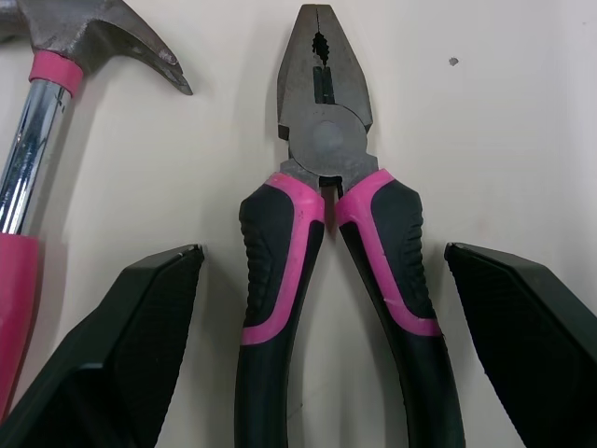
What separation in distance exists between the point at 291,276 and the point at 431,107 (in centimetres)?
7.7

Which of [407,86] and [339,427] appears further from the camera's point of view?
[407,86]

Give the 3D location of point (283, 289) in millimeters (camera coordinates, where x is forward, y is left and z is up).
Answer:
(83, 3, -14)

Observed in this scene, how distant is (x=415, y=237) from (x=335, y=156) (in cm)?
2.9

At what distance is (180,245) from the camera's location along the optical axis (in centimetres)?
10.7

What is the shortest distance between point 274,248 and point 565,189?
0.312ft

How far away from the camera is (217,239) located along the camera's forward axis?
0.351 ft

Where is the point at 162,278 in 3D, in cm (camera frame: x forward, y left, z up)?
(7.4, 2.7, -1.1)

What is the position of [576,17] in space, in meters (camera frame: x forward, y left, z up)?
(0.129, -0.099, 0.075)

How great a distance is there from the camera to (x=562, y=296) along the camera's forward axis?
0.211ft

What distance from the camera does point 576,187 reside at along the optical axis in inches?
4.47

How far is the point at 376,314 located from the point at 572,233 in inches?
2.58

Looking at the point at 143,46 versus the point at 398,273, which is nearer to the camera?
the point at 398,273

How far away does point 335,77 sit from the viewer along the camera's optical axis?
0.339ft

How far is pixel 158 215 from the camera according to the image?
0.359ft

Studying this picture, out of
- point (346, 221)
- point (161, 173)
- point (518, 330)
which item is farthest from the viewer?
point (161, 173)

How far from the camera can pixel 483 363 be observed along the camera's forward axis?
0.083 metres

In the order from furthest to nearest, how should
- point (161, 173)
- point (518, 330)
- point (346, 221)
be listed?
1. point (161, 173)
2. point (346, 221)
3. point (518, 330)

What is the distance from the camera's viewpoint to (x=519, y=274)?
0.230 ft

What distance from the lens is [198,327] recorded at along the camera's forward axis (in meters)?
0.101

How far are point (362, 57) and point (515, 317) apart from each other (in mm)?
94

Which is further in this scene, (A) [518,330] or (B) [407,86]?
(B) [407,86]

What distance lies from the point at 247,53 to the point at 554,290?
11.0cm
